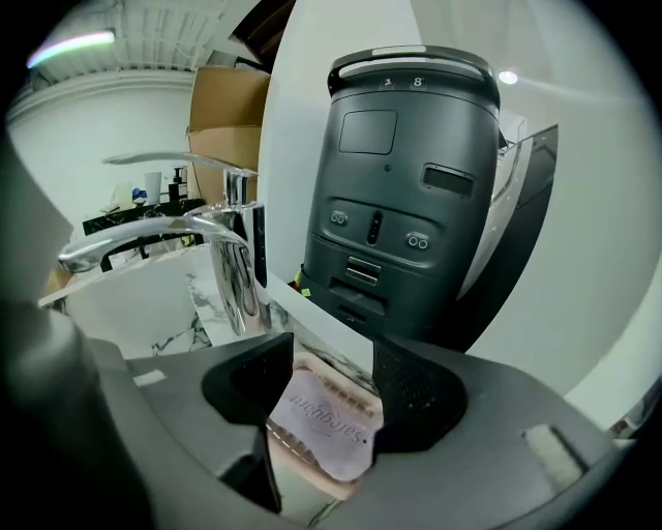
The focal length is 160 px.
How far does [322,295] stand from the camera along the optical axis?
0.602 metres

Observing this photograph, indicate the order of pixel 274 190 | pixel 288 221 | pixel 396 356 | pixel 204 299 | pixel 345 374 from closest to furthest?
pixel 396 356, pixel 345 374, pixel 204 299, pixel 274 190, pixel 288 221

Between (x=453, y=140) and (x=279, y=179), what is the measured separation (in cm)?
57.5

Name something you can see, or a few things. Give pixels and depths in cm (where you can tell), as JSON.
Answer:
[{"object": "pink soap dish", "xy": [300, 455]}, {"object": "chrome tap", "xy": [233, 274], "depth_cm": 10.6}]

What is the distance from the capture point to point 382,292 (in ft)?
1.470

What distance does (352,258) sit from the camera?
1.536 feet

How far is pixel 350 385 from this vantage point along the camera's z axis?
0.116m

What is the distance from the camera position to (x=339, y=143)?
1.286ft

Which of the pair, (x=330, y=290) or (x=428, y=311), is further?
(x=330, y=290)

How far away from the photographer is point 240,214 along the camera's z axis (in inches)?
3.46

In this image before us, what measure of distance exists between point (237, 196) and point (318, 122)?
73.9cm

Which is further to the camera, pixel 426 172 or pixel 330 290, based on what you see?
pixel 330 290

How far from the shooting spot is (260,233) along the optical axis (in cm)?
11.2

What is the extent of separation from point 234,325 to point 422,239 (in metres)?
0.406

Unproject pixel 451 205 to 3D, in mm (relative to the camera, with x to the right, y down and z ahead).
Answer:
(277, -125, 299)

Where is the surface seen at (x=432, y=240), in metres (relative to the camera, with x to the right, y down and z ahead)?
(0.247, -0.047, 0.342)

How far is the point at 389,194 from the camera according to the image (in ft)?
1.184

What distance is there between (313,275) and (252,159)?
2.035 ft
